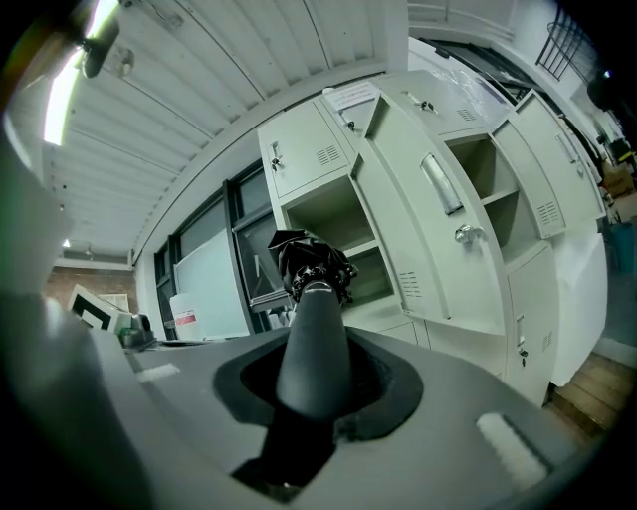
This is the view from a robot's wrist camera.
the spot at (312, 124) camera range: 464 millimeters.
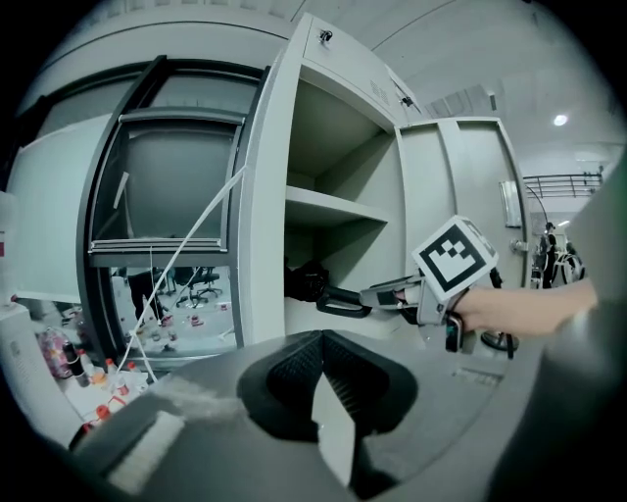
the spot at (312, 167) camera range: 495 millimeters.
